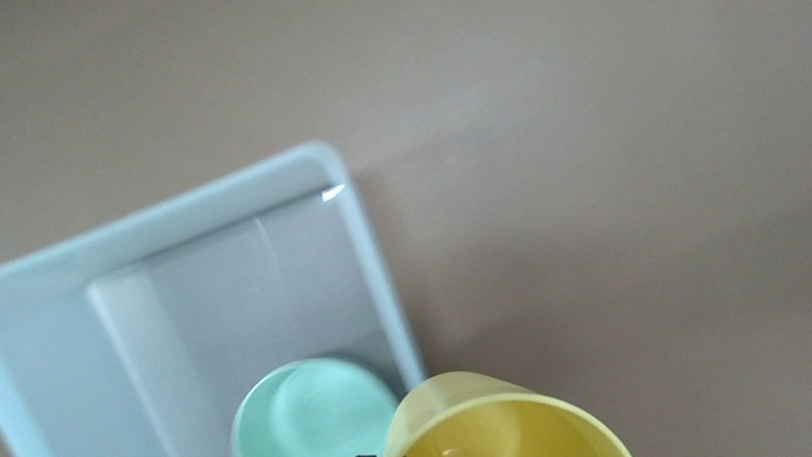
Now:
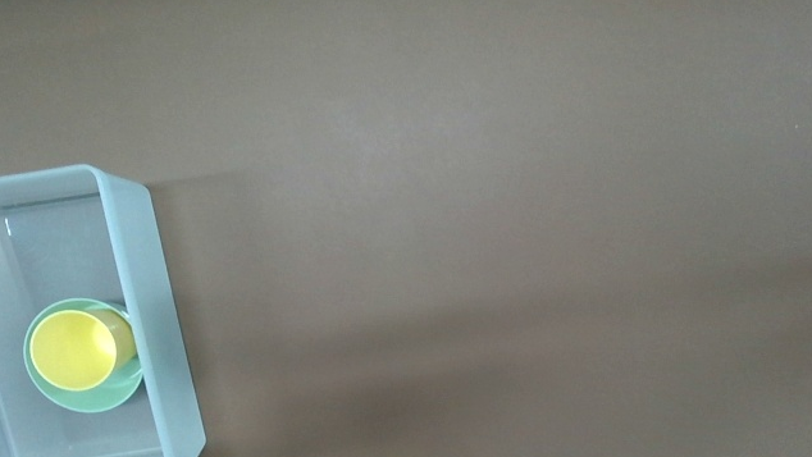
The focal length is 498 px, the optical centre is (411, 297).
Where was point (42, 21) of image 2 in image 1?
out of view
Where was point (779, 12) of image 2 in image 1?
out of view
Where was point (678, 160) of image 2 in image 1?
out of view
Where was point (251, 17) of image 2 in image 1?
out of view
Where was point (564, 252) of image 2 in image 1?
out of view
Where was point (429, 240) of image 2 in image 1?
[784, 179]
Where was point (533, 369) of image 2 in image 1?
out of view
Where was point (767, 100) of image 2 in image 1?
out of view
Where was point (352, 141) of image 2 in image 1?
[647, 48]
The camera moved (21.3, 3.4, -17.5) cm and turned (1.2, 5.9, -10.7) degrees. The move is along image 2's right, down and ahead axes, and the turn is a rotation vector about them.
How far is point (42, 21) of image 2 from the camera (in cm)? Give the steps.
In image 1: out of view, so can't triangulate
Depth: about 49.7 cm
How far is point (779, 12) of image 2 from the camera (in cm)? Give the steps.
In image 1: out of view, so can't triangulate
Depth: about 51.5 cm
